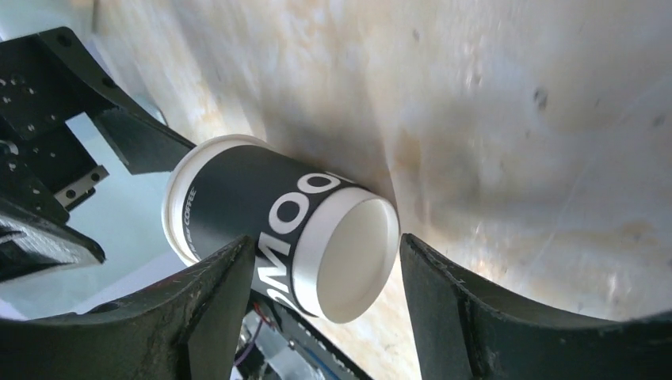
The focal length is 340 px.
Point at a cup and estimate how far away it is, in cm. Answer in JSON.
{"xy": [243, 191], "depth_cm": 16.3}
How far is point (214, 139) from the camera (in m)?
0.20
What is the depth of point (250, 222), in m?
0.15
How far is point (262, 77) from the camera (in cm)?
20.5
